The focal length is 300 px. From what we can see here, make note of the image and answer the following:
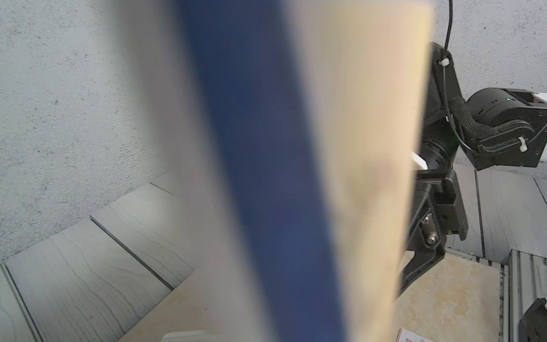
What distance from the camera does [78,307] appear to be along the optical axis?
613mm

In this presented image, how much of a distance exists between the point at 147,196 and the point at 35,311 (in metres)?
0.240

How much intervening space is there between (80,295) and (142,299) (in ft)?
0.391

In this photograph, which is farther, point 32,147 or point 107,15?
point 107,15

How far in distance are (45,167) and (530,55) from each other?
87.2cm

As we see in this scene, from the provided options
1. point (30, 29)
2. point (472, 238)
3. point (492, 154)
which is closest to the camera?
point (492, 154)

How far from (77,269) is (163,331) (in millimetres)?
192

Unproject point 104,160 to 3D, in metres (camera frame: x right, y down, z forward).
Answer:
(-0.299, -0.016, 0.626)

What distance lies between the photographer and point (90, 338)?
0.630 meters

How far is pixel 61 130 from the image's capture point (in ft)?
1.850

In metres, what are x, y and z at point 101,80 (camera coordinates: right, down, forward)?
(-0.286, -0.145, 0.594)

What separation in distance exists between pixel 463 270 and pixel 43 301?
83.2 centimetres

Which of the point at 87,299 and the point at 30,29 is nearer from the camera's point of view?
the point at 30,29

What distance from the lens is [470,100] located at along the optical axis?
280mm

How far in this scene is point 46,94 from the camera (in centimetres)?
54.2

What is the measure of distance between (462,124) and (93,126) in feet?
1.950

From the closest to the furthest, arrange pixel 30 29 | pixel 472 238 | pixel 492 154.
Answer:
pixel 492 154
pixel 30 29
pixel 472 238

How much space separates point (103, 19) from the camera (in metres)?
0.580

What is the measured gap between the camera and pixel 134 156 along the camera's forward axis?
0.667 metres

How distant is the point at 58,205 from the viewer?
1.913 feet

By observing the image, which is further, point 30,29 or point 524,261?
point 524,261

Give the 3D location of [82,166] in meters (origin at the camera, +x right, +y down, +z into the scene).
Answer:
(-0.320, -0.005, 0.599)

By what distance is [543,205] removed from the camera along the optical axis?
23.39 inches
